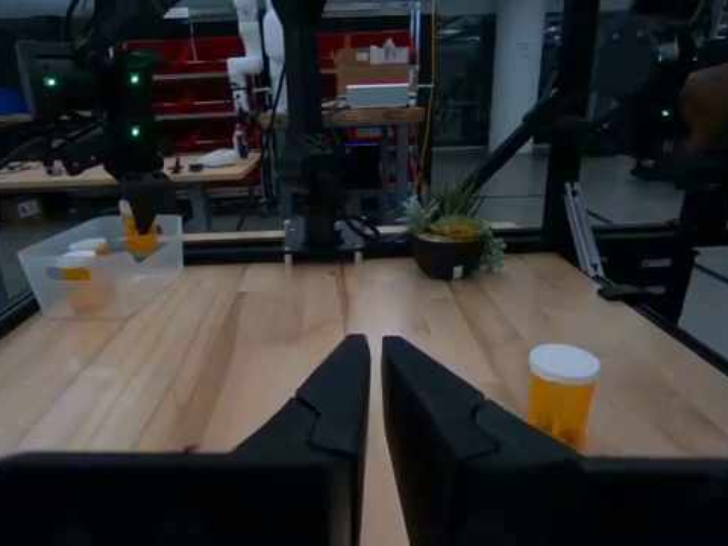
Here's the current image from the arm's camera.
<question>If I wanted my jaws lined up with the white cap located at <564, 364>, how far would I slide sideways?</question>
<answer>Right by 0.146 meters.</answer>
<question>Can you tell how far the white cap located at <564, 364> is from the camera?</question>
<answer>0.337 meters.</answer>
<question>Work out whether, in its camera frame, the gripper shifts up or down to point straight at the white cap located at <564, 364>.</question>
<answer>Down.</answer>
